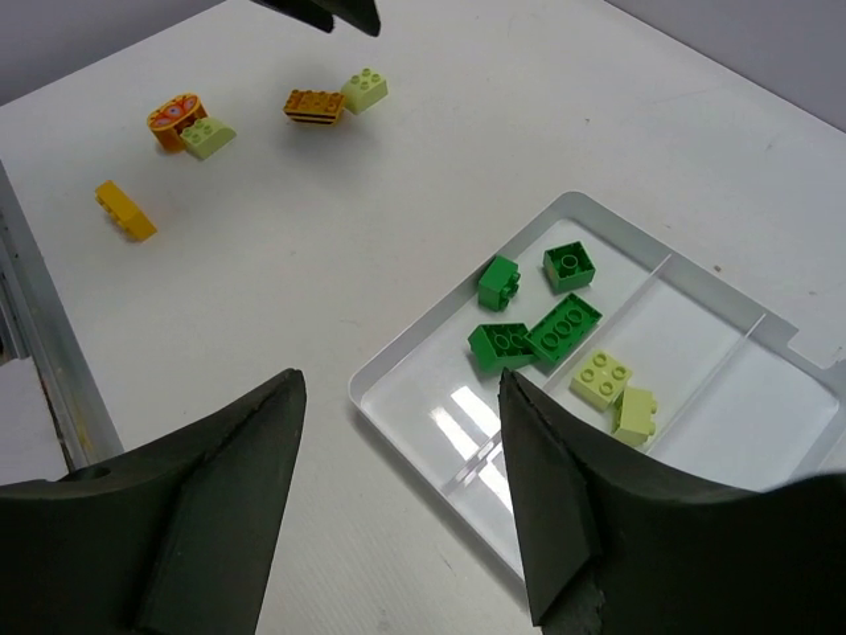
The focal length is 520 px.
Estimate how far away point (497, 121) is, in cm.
54.9
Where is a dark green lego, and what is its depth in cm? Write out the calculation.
Location: (569, 265)
Edges: (546, 274), (590, 260)
Apparent span = sqrt((590 - 546)**2 + (274 - 260)**2) = 46 px
Real span ~ 3.8 cm
Depth = focal length * real span / apparent span = 520 * 3.8 / 46 = 43.0 cm
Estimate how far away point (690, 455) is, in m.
0.36
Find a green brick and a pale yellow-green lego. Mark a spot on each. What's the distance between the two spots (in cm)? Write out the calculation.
Green brick: at (571, 320), depth ~ 40.8 cm
Pale yellow-green lego: at (600, 380), depth ~ 37.7 cm
Gap in the image plane ~ 4.5 cm
Depth gap = 40.8 - 37.7 = 3.1 cm
Straight-line distance = sqrt(gap in the image plane**2 + depth gap**2) = sqrt(4.5**2 + 3.1**2) = 5.5 cm
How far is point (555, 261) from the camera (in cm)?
44.2
